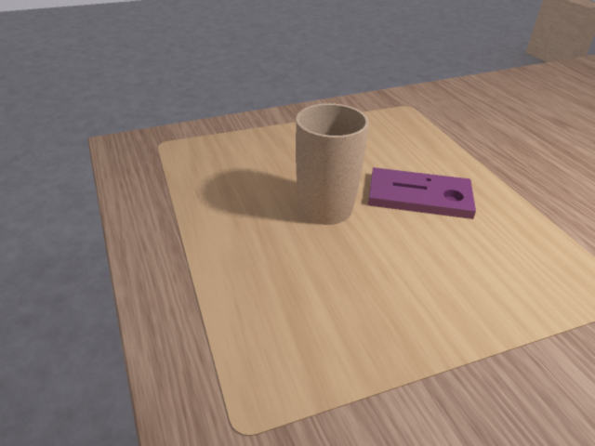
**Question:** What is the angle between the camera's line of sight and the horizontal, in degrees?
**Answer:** 39

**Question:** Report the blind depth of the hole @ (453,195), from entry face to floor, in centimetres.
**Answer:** 1.0

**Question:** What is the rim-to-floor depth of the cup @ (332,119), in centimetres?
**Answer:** 9.9

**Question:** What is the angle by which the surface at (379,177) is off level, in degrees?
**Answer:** 0

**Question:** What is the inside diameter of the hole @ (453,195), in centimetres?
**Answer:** 2.2

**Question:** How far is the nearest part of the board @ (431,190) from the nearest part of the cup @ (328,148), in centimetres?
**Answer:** 1.7

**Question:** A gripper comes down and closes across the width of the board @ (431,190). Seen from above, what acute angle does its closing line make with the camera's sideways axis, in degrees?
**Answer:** 80

